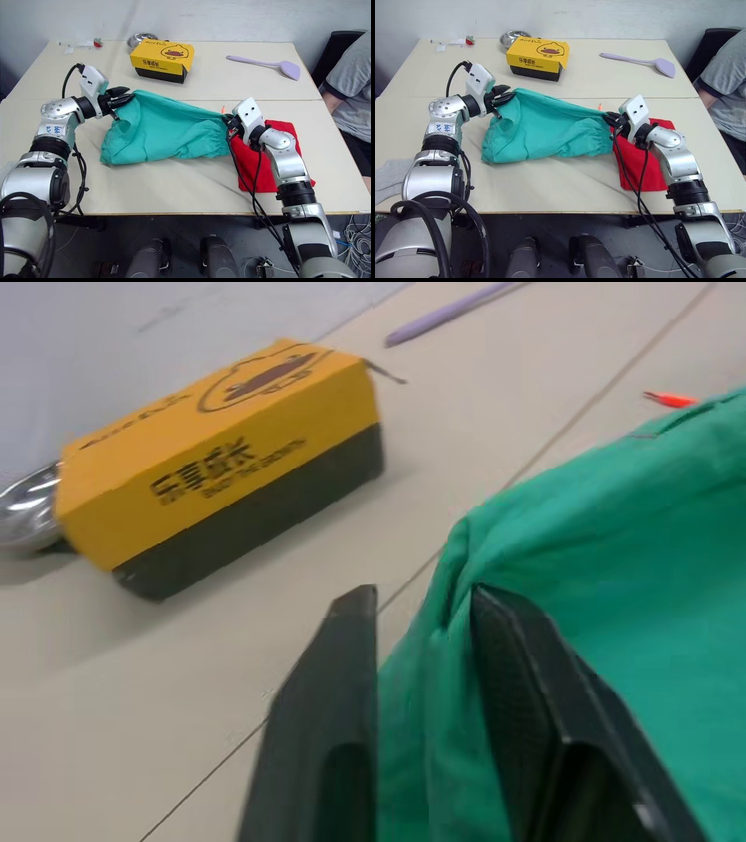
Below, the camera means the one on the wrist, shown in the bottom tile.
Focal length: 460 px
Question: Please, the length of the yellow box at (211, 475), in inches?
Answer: Best guess, 8.0 inches.

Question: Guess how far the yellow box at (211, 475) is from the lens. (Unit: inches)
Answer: Somewhere near 10.8 inches.

